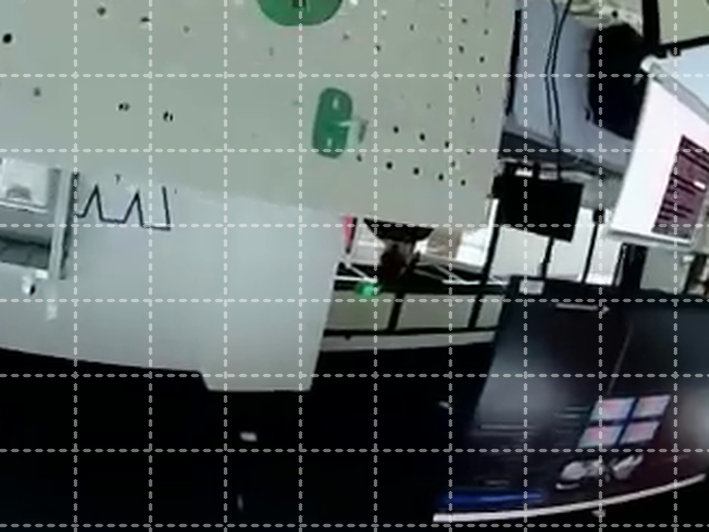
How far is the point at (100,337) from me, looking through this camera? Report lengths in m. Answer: 2.57
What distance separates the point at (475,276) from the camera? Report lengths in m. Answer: 4.76
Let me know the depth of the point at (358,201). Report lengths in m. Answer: 0.31
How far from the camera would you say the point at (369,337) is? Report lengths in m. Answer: 4.25
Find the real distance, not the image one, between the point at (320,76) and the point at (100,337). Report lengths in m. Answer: 2.86
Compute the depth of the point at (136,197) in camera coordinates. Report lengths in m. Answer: 2.46
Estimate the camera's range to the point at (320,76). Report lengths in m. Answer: 0.27
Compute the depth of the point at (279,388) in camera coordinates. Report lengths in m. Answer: 3.26
